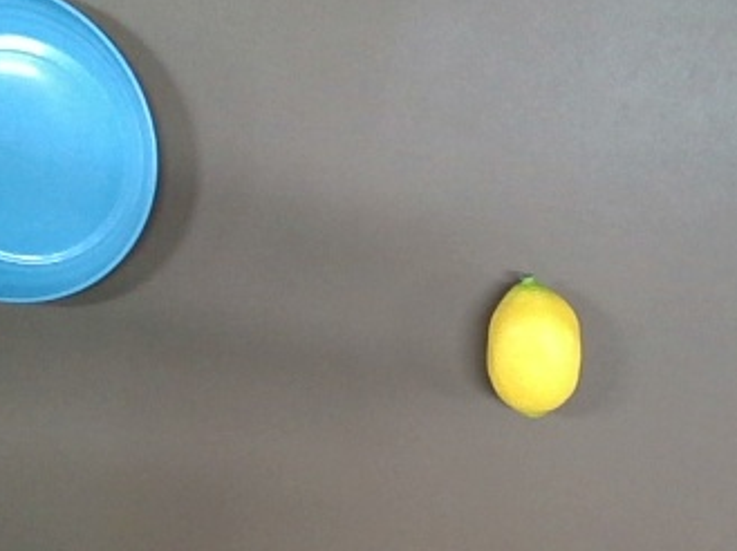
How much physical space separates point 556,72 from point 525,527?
31.3 centimetres

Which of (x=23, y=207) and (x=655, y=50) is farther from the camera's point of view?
(x=23, y=207)

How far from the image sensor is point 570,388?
1.752 feet

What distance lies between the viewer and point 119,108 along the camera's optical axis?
58.8 centimetres

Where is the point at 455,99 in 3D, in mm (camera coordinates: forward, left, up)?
(562, -57, 110)

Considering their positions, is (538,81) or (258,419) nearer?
(538,81)

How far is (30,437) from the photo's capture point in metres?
0.651

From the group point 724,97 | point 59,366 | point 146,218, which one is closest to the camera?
point 724,97

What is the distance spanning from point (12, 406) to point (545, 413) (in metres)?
0.377

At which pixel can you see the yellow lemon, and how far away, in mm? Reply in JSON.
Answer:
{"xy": [536, 348], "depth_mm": 516}

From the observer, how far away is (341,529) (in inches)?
24.63

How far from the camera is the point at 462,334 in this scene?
23.09 inches

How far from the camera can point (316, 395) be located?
0.611 m

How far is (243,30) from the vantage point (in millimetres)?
577

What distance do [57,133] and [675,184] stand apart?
1.305 ft

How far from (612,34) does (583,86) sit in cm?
3.5

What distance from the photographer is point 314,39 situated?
57.1cm

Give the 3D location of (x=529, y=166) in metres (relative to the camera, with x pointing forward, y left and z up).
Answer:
(0.560, -0.104, 0.070)
